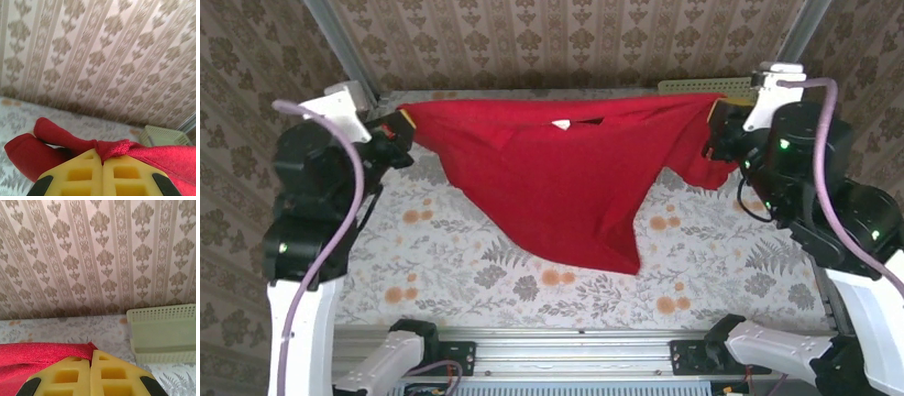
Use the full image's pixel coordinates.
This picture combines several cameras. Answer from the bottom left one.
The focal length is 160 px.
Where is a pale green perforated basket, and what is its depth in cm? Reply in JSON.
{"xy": [176, 355], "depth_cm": 50.8}
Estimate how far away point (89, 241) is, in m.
0.589
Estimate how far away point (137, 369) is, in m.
0.069
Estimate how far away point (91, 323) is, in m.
0.771
